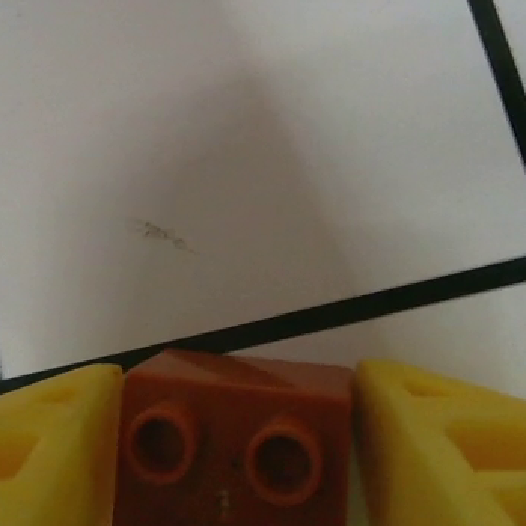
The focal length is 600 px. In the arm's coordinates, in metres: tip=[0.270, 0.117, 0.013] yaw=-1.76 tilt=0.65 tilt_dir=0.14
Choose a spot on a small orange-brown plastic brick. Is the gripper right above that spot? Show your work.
Small orange-brown plastic brick: pixel (225, 460)
Going straight down, the gripper lands at: (237, 394)
Error right in the image ≈ 0.002 m
Error up in the image ≈ -0.005 m
Image right, in the arm's axes = (cos(yaw), sin(yaw)) = (cos(-1.76), sin(-1.76)) = (-0.188, -0.982)
Image up, in the arm's axes = (-sin(yaw), cos(yaw)) = (0.982, -0.188)
Move = error right · image right + error up · image up = 0.002 · (-0.188, -0.982) + (-0.005) · (0.982, -0.188) = (-0.005, -0.001) m
New position = tip + move = (0.270, 0.117) + (-0.005, -0.001) = (0.265, 0.116) m
Length of the move = √((-0.005)² + (-0.001)²) = 0.005 m
Lined up (within 0.02 m)? 0.005 < 0.02, so yes
